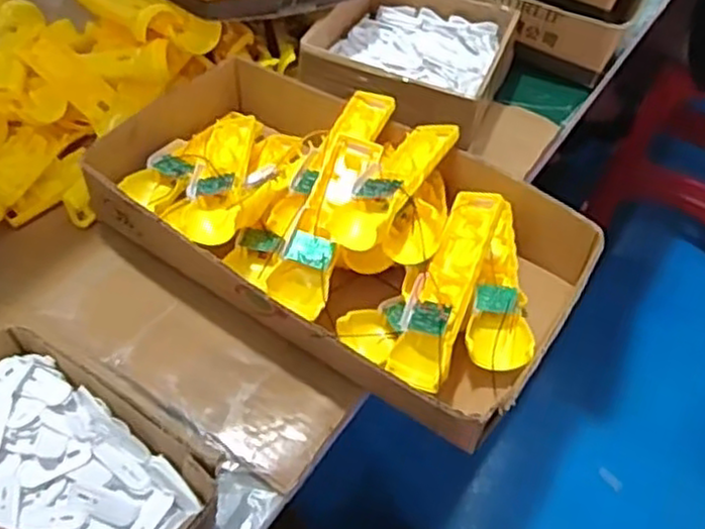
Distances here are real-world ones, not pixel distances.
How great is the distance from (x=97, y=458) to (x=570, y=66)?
680mm

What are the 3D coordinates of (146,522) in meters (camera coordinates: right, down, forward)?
(-0.134, 0.168, 0.469)

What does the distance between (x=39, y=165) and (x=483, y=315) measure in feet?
1.46

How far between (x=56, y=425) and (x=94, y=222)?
244mm

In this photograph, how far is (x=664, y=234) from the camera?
161.2 cm

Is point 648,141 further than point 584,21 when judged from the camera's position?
Yes

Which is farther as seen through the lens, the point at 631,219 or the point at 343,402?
the point at 631,219

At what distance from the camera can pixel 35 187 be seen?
0.69 meters

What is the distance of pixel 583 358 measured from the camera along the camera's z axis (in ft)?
4.92

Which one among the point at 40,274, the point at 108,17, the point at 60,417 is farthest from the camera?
the point at 108,17

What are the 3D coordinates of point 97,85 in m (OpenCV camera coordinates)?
(-0.265, -0.187, 0.750)

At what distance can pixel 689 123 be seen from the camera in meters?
1.50

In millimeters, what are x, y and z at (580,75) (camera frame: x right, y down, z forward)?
(273, -227, 865)

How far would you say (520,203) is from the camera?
0.64 meters

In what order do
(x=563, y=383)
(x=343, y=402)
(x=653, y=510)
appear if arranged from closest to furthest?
(x=343, y=402), (x=653, y=510), (x=563, y=383)

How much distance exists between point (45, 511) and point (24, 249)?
0.909 feet

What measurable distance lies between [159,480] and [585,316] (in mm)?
1247

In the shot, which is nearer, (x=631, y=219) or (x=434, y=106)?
(x=434, y=106)

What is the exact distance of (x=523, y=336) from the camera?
0.57 meters

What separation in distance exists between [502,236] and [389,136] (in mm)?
154

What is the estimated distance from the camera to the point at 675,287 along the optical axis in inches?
63.09

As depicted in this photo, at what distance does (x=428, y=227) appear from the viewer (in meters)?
0.57

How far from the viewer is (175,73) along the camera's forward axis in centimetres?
76.6
